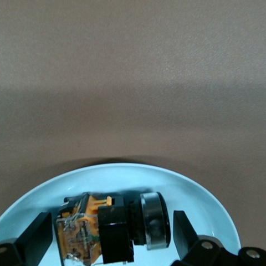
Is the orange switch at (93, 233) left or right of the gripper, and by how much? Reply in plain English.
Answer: From here, 0.009 m to the left.
